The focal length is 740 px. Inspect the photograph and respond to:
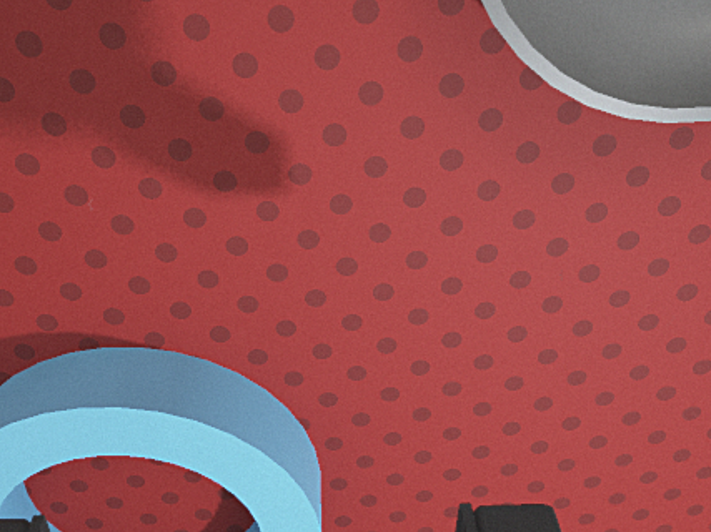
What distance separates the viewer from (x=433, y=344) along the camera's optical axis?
0.672 ft

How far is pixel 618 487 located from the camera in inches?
9.45

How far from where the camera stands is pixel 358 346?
0.20 m

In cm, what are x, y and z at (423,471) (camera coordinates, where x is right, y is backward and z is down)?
(2.1, -23.1, 6.5)

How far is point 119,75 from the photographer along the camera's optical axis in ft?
0.53

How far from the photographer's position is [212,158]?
172 mm

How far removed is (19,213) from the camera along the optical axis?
17.6 cm

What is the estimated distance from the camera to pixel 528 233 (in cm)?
18.8

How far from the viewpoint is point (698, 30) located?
155 mm

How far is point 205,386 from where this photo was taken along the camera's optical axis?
19.5cm

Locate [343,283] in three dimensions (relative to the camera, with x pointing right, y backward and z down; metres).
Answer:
(-0.003, -0.192, 0.005)

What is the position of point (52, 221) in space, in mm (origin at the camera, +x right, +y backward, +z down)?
(-74, -178, -11)
